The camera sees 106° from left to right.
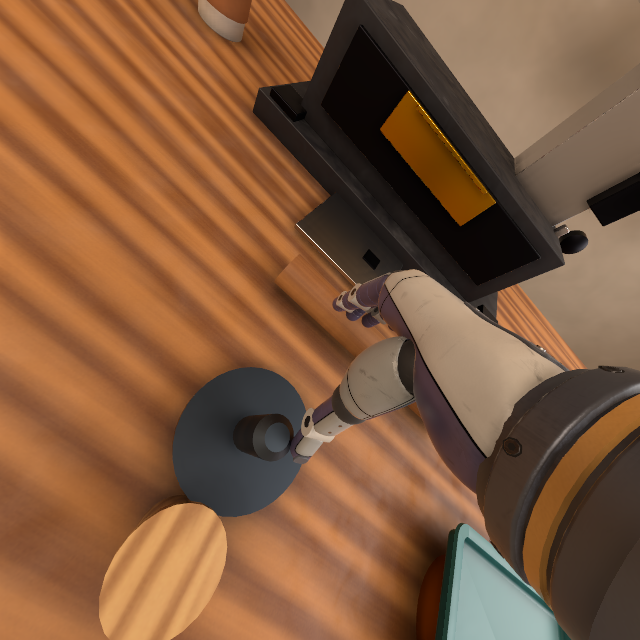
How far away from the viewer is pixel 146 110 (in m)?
0.28

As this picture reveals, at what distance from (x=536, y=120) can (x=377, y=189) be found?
1871 mm

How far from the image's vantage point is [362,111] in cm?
32.8

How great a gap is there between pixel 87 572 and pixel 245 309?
20.7cm

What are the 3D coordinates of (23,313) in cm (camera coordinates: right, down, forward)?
(-20.9, -0.5, 16.8)

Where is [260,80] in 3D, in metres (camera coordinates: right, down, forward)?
(-0.103, -0.415, 0.413)

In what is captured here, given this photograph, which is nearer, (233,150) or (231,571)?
(231,571)

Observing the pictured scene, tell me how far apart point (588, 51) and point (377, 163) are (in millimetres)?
1894

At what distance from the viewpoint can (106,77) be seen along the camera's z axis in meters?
0.26

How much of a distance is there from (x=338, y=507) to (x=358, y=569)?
54mm

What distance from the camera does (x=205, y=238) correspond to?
258 mm

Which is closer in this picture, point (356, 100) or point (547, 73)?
point (356, 100)

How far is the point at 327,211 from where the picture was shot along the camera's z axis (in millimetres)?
363

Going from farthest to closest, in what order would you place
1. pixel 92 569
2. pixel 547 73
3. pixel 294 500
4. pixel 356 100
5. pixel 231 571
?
pixel 547 73
pixel 356 100
pixel 294 500
pixel 231 571
pixel 92 569

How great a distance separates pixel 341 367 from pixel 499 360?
232 mm

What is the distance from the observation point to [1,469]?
141 mm

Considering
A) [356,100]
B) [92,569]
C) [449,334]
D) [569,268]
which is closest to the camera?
[449,334]

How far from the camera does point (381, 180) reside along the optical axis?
1.251ft

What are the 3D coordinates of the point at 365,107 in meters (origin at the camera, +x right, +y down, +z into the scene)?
(0.062, -0.289, 0.324)

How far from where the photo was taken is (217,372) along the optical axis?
219mm

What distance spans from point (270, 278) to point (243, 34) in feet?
1.65

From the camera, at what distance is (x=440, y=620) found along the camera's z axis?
217 mm

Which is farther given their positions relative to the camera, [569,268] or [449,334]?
[569,268]
